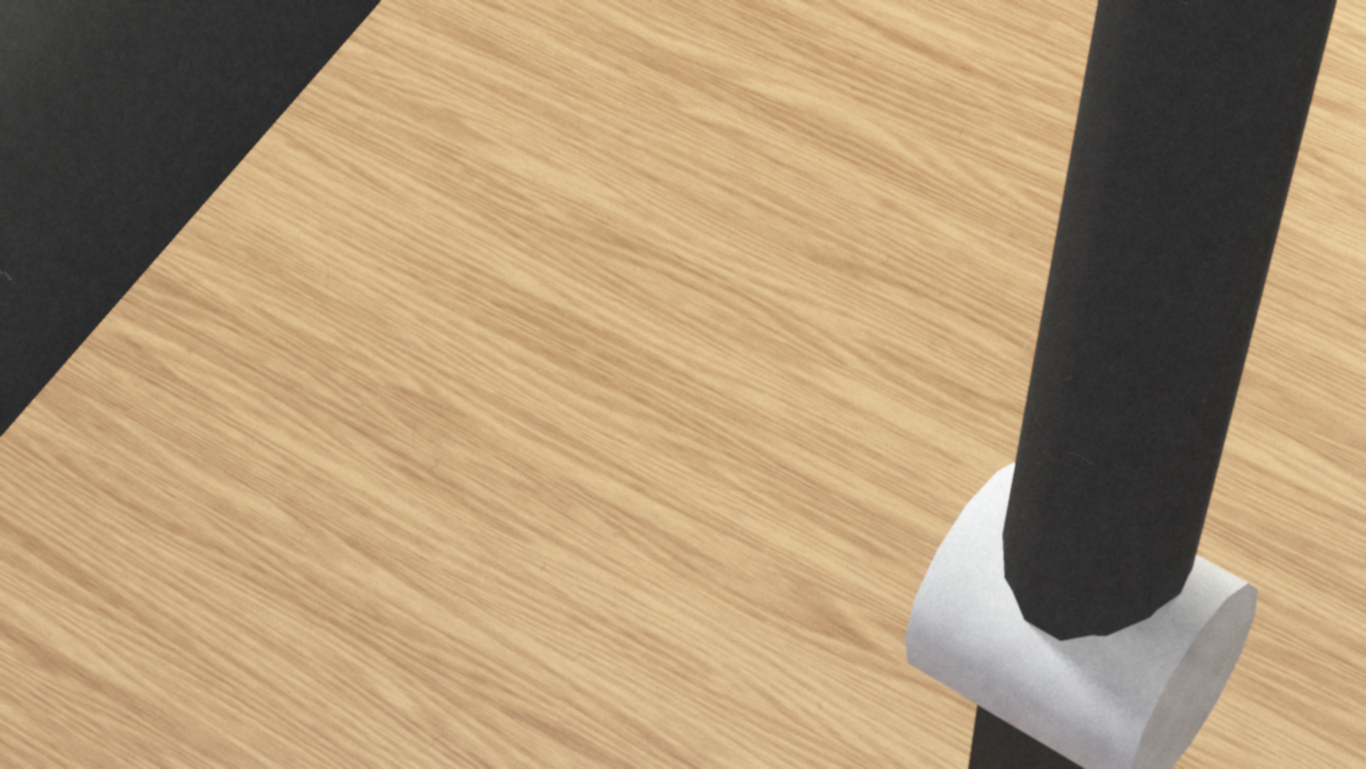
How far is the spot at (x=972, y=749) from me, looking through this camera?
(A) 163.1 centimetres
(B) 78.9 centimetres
(B) 78.9 centimetres
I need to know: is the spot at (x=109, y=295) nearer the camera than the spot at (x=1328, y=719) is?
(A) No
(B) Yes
(B) Yes
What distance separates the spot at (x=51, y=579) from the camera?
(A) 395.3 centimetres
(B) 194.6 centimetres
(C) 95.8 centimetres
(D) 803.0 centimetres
(C) 95.8 centimetres
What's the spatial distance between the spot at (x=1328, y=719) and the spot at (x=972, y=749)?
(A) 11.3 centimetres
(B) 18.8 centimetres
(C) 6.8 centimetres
(B) 18.8 centimetres
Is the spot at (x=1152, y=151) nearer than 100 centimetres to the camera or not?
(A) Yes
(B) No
(A) Yes
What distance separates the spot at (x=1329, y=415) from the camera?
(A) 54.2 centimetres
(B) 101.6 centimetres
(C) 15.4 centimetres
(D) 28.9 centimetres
(B) 101.6 centimetres
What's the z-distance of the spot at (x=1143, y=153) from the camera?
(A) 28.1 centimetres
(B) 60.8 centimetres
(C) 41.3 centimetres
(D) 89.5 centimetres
(B) 60.8 centimetres
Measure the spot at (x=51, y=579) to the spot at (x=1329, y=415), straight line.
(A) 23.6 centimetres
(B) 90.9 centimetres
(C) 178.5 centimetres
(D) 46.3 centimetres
(D) 46.3 centimetres
